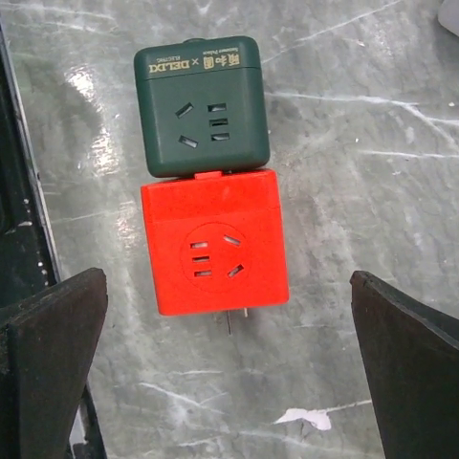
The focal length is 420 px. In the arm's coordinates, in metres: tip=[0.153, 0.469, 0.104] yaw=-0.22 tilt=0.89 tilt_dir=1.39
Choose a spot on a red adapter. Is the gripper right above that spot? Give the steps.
Red adapter: at (213, 225)
Going straight down, the gripper lands at: (233, 272)
Offset right in the picture ≈ -0.008 m
Offset up in the picture ≈ 0.020 m
Picture right, in the arm's axes = (cos(yaw), sin(yaw)) = (cos(-0.22), sin(-0.22)) = (0.976, -0.218)
Picture up, in the arm's axes = (-sin(yaw), cos(yaw)) = (0.218, 0.976)
Move = offset right * picture right + offset up * picture up = -0.008 * (0.976, -0.218) + 0.020 * (0.218, 0.976) = (-0.003, 0.021) m
Goal = tip + move = (0.153, 0.469) + (-0.003, 0.021) = (0.150, 0.490) m
Length of the move = sqrt((-0.003)^2 + 0.021^2) = 0.021 m
Lined up (within 0.02 m)? 0.021 >= 0.02, so no
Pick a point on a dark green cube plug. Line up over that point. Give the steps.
Dark green cube plug: at (200, 78)
Going straight down, the gripper lands at: (233, 272)
Offset right in the picture ≈ -0.015 m
Offset up in the picture ≈ 0.084 m
Picture right, in the arm's axes = (cos(yaw), sin(yaw)) = (cos(-0.22), sin(-0.22)) = (0.976, -0.218)
Picture up, in the arm's axes = (-sin(yaw), cos(yaw)) = (0.218, 0.976)
Move = offset right * picture right + offset up * picture up = -0.015 * (0.976, -0.218) + 0.084 * (0.218, 0.976) = (0.004, 0.085) m
Goal = tip + move = (0.153, 0.469) + (0.004, 0.085) = (0.157, 0.554) m
Length of the move = sqrt(0.004^2 + 0.085^2) = 0.085 m
Already lined up (within 0.02 m)? 0.085 >= 0.02, so no
